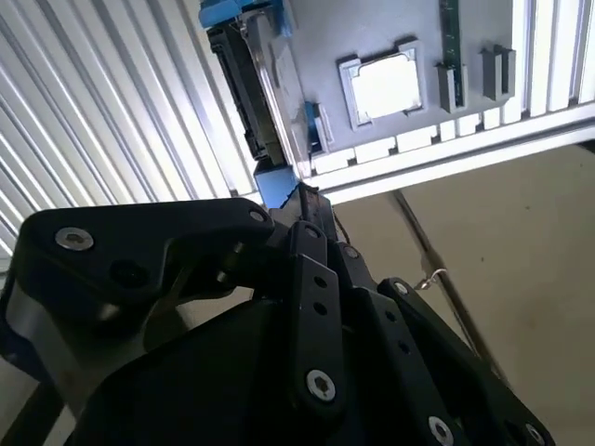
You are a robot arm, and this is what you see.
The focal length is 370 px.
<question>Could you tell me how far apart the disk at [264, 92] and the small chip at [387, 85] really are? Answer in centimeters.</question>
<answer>about 16.2 centimeters</answer>
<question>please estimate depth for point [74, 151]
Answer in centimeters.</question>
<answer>about 34.6 centimeters</answer>
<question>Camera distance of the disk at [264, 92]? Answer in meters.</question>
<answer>about 0.166 meters</answer>
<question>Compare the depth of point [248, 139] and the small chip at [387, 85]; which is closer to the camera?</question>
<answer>point [248, 139]</answer>
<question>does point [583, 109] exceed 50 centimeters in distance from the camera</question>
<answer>nope</answer>
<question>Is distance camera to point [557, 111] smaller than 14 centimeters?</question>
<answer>nope</answer>
